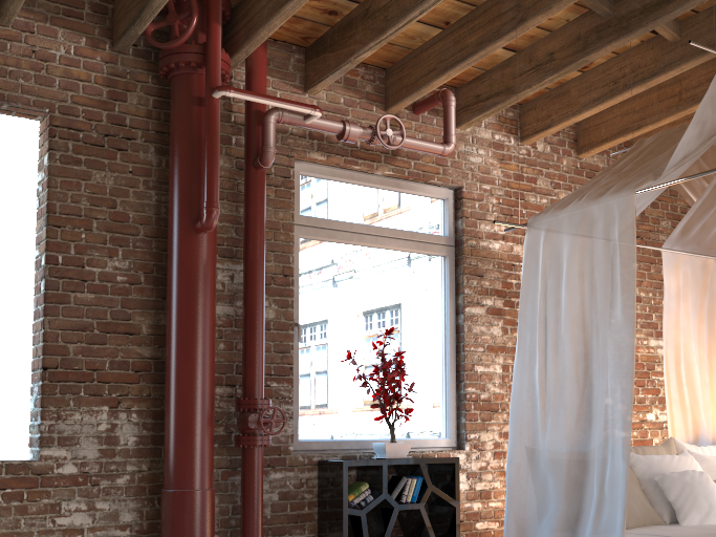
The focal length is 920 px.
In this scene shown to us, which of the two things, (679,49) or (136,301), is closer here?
(136,301)

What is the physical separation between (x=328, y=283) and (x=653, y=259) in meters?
2.99

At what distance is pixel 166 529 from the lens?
4739 mm

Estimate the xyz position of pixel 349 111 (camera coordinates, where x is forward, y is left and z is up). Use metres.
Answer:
(6.01, 0.05, 0.99)

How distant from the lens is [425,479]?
18.1 ft

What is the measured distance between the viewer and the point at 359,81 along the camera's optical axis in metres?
6.09

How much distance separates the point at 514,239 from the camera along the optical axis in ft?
21.6

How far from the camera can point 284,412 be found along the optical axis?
5.44m

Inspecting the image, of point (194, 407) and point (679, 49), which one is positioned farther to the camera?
point (679, 49)

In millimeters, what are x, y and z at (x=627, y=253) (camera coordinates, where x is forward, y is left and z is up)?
(4244, -1253, 73)

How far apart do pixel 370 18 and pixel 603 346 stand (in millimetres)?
2256

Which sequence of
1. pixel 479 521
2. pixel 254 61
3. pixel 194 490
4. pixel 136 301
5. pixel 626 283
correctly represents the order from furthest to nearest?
pixel 479 521
pixel 254 61
pixel 136 301
pixel 194 490
pixel 626 283

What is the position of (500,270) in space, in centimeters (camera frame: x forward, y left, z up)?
(648, -100, -1)

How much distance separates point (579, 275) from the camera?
448 cm

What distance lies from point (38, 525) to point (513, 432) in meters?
2.42

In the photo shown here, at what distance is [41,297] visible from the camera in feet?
16.1

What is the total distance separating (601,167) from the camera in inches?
283

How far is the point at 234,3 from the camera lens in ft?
17.6

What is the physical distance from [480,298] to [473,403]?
728 millimetres

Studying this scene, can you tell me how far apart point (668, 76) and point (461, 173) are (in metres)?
1.50

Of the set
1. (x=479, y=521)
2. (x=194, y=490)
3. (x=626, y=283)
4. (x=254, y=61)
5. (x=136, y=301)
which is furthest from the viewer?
(x=479, y=521)

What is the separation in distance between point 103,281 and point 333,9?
1.99 m

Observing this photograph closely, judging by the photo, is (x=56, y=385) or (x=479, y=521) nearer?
(x=56, y=385)
